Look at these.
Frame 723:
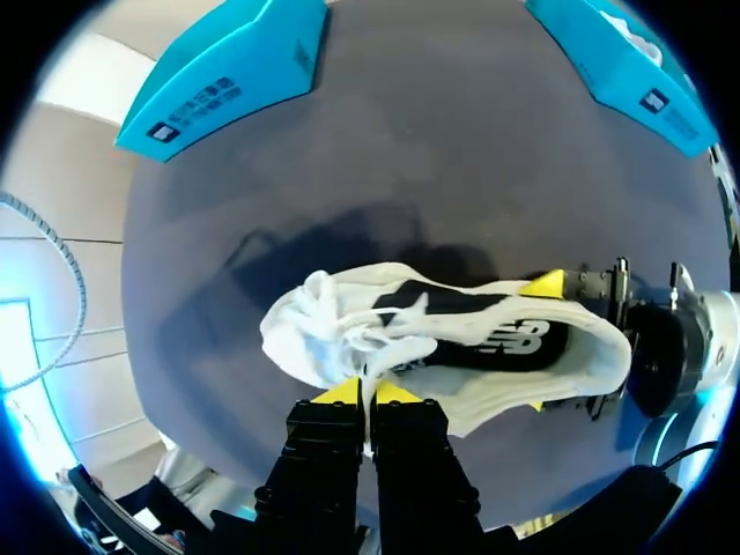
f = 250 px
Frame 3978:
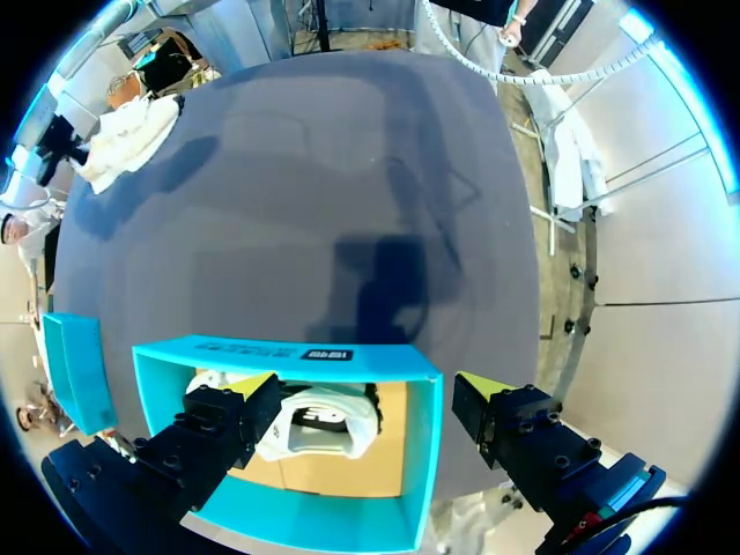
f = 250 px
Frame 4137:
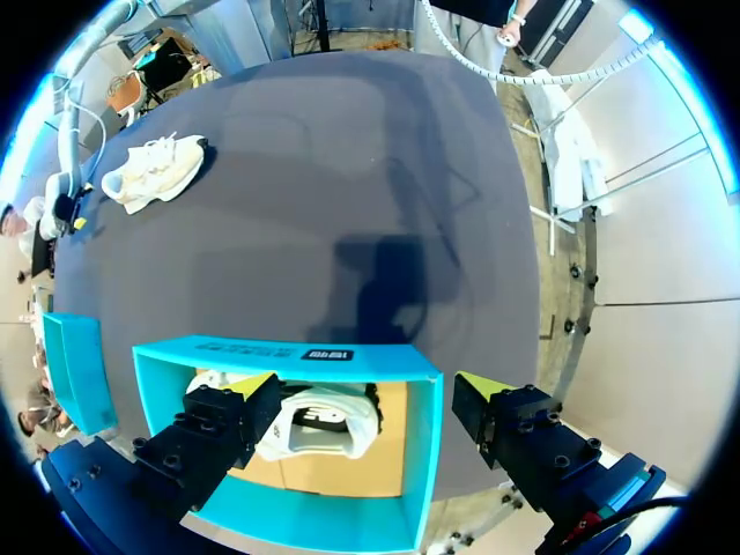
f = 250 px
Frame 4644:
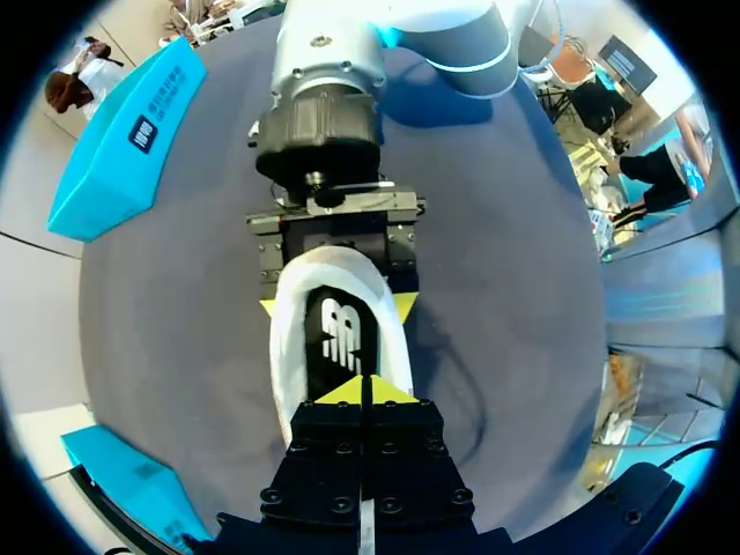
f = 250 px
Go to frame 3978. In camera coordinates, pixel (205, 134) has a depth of 36.6 cm.
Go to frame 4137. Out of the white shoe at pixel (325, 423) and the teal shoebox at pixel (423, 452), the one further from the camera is the white shoe.
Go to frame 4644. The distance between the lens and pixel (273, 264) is 17.5 cm.
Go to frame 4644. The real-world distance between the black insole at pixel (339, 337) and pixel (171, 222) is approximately 28.1 cm.
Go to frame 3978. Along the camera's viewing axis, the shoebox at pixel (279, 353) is 26.5 cm out.
